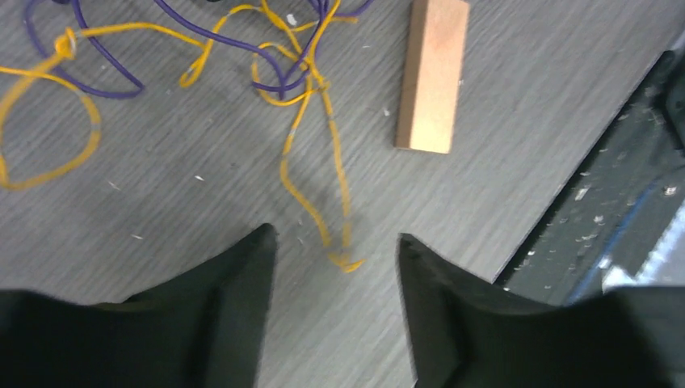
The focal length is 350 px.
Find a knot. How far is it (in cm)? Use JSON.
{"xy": [65, 42], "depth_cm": 12.6}
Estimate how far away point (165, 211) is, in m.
0.147
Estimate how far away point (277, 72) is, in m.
0.156
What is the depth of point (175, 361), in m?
0.060
